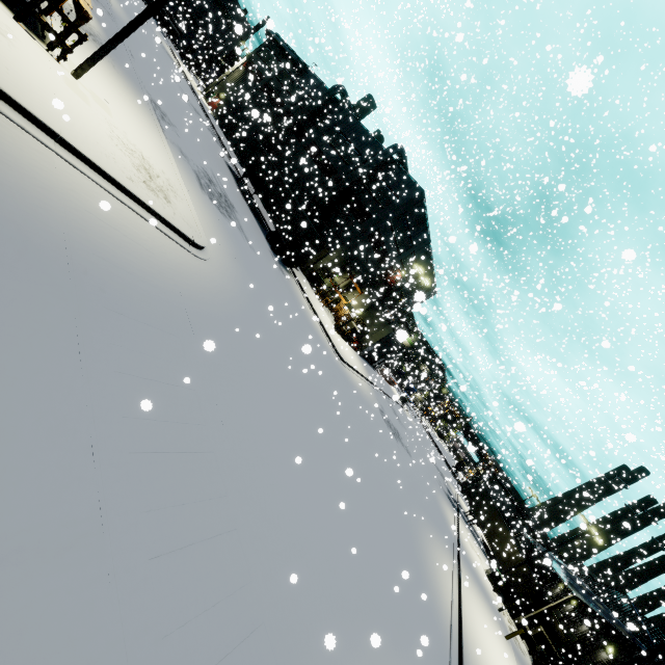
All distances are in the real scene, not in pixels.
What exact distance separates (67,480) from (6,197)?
4816 mm

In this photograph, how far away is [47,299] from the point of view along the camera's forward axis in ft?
16.5

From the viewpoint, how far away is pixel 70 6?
47.0ft

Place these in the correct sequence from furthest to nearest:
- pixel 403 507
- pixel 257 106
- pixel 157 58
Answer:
1. pixel 257 106
2. pixel 157 58
3. pixel 403 507

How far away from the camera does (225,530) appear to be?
5.58 metres

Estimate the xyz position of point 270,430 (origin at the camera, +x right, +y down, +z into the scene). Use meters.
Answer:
(-1.68, 2.67, 9.05)

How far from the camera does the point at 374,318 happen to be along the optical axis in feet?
131

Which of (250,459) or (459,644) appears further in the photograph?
(459,644)

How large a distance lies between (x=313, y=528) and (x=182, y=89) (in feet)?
146

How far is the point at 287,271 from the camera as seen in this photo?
28406mm

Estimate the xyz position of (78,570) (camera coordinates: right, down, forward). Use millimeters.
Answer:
(-2634, 2472, 3447)

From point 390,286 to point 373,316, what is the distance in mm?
5143

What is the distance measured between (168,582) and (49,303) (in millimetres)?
4291

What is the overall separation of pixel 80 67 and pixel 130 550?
13.3 meters

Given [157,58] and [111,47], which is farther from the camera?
[157,58]

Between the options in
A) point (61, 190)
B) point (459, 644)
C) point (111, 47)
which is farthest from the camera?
point (459, 644)

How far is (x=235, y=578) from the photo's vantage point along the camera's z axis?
519 cm

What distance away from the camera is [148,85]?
68.6 feet

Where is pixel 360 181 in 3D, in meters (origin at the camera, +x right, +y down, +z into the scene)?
(3.06, -16.78, 36.91)

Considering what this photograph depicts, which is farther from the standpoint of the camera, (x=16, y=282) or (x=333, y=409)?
(x=333, y=409)

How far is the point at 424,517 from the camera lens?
20.7 metres

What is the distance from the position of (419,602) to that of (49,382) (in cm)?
1330

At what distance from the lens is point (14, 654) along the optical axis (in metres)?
2.74
